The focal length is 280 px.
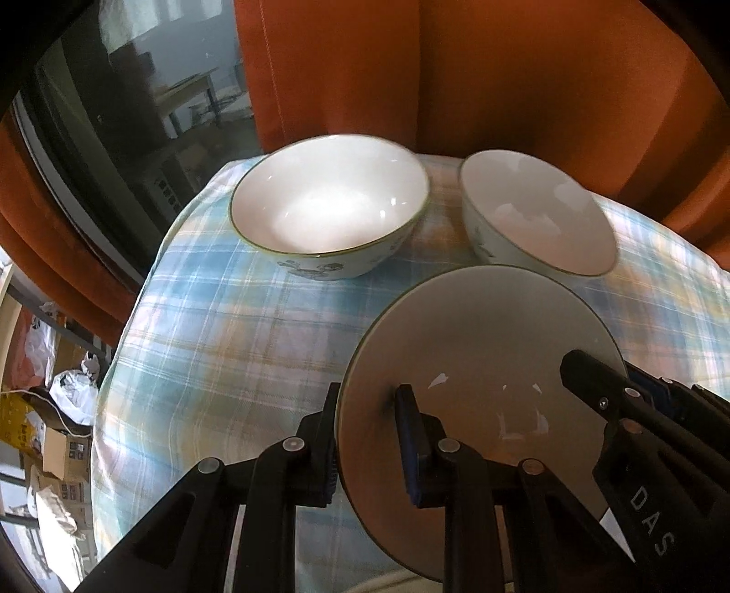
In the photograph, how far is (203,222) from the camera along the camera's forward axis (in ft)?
0.782

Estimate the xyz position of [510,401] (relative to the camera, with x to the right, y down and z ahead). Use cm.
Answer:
(7.3, 4.2, 12.6)

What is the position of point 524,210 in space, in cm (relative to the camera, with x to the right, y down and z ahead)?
(12.7, -8.8, 19.2)

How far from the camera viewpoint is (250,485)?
57 mm

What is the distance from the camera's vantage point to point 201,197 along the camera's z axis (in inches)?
9.92

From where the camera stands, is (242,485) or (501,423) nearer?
(242,485)

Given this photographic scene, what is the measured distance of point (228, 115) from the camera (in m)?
1.252

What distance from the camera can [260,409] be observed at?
160 millimetres

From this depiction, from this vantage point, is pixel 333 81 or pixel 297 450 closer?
pixel 297 450

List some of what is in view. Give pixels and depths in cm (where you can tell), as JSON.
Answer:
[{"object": "blue plaid cloth", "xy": [237, 346], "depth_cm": 18.0}, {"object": "dark window", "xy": [114, 114]}]

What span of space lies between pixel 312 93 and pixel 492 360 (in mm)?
309

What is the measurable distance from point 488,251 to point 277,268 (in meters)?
0.153

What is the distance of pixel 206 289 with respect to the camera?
0.662ft

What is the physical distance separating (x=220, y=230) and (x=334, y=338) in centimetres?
16.2

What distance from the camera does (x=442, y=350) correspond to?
0.415 feet

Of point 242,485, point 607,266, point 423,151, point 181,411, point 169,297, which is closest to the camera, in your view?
point 242,485

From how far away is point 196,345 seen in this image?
0.180 meters

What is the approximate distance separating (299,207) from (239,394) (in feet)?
0.471
